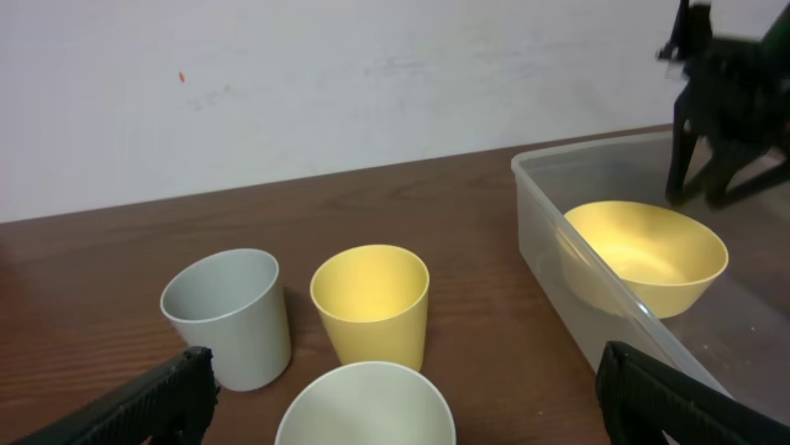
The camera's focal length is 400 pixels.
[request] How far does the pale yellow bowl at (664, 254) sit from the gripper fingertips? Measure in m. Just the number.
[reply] 0.339
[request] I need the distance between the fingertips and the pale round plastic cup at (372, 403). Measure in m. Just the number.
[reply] 0.133
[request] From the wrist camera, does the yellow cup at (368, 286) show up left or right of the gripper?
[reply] left
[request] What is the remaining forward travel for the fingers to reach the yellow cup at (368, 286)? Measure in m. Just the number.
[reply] 0.178
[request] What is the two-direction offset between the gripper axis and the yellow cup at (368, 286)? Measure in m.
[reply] left by 0.022 and down by 0.102
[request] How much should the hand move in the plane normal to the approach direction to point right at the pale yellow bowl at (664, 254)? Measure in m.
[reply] right by 0.230 and down by 0.102
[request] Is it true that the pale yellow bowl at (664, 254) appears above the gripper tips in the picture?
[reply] yes
